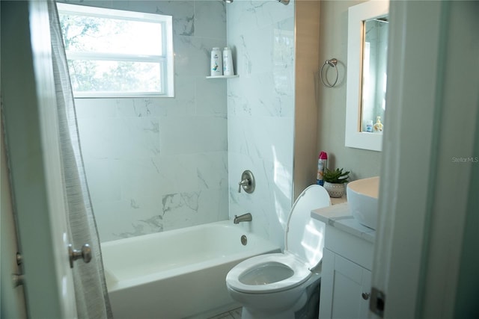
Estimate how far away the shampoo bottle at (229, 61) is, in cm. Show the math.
Opposite edges: (226, 47), (229, 76)
Real size ≈ 23.5 cm
Size in pixels = sqrt((229 - 226)^2 + (76 - 47)^2) = 29 px
Focal length ≈ 360 px
Distance = focal length * real size / size in pixels = 360 * 23.5 / 29 = 291.7 cm
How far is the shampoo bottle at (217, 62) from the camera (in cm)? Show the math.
Opposite edges: (216, 47), (216, 76)
Real size ≈ 23.8 cm
Size in pixels = 76 - 47 = 29 px
Distance = focal length * real size / size in pixels = 360 * 23.8 / 29 = 295.4 cm
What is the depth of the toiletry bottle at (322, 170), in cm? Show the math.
Opposite edges: (323, 151), (319, 185)
Real size ≈ 21.7 cm
Size in pixels = sqrt((323 - 319)^2 + (185 - 151)^2) = 34 px
Distance = focal length * real size / size in pixels = 360 * 21.7 / 34 = 229.8 cm
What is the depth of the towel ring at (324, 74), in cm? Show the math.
Opposite edges: (328, 59), (329, 87)
Real size ≈ 17.7 cm
Size in pixels = sqrt((329 - 328)^2 + (87 - 59)^2) = 28 px
Distance = focal length * real size / size in pixels = 360 * 17.7 / 28 = 227.6 cm
